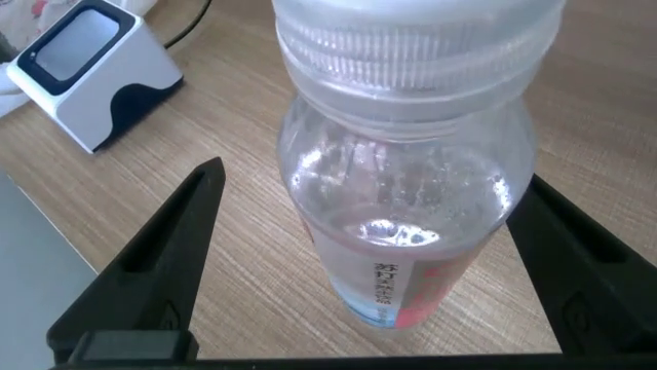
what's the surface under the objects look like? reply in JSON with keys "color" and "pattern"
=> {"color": "light brown", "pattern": "wood grain"}
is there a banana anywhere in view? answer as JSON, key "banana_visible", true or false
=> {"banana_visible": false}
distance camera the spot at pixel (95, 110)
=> Approximately 27.9 cm.
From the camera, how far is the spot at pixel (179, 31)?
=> Approximately 40.5 cm.
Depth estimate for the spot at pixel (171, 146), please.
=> Approximately 31.5 cm.
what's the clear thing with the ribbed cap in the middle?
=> It's a clear plastic bottle with a ribbed, whitish cap.
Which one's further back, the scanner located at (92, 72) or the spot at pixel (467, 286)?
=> The scanner located at (92, 72).
